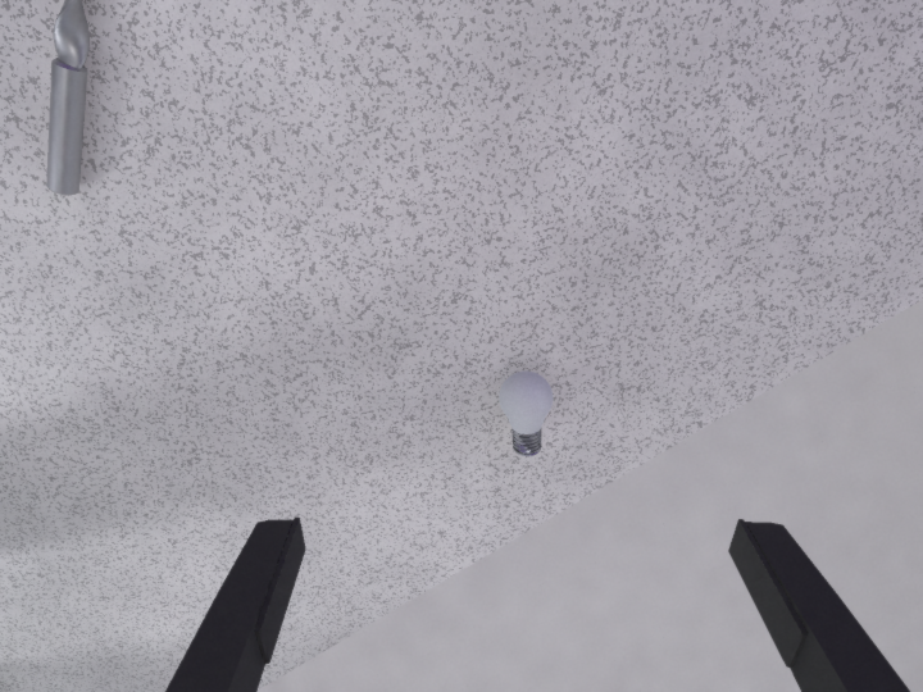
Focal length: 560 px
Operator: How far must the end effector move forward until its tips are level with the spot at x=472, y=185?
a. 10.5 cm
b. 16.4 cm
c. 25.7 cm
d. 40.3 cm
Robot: a. 10.5 cm
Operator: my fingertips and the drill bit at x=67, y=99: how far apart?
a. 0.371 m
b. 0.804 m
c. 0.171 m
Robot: c. 0.171 m
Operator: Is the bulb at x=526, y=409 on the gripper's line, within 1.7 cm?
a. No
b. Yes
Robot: a. No
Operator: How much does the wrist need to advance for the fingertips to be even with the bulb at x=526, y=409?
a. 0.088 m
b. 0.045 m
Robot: a. 0.088 m
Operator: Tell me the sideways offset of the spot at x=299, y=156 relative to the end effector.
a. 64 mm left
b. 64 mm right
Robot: a. 64 mm left
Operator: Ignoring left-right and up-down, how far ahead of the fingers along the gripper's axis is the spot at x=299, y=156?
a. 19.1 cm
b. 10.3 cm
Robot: b. 10.3 cm
